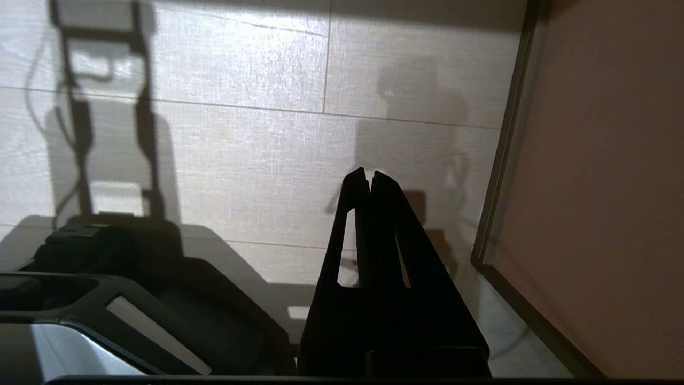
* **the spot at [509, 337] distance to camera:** 22.2 inches.
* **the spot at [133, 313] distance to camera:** 12.5 inches.
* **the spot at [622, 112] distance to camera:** 11.5 inches.
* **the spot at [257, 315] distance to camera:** 21.5 inches.
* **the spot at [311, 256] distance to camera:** 20.6 inches.
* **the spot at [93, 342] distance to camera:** 10.7 inches.
